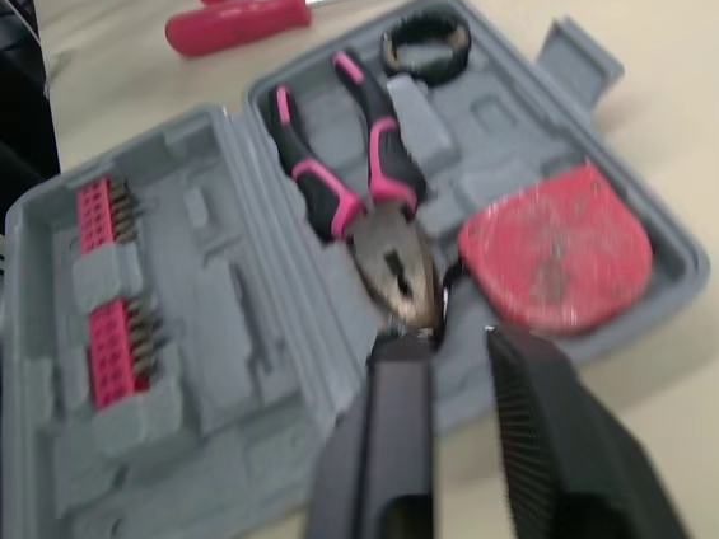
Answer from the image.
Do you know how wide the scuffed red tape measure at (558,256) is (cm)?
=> 5.9 centimetres
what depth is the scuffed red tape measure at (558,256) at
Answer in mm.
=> 176 millimetres
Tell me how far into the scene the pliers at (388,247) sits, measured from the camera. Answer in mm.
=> 192 millimetres
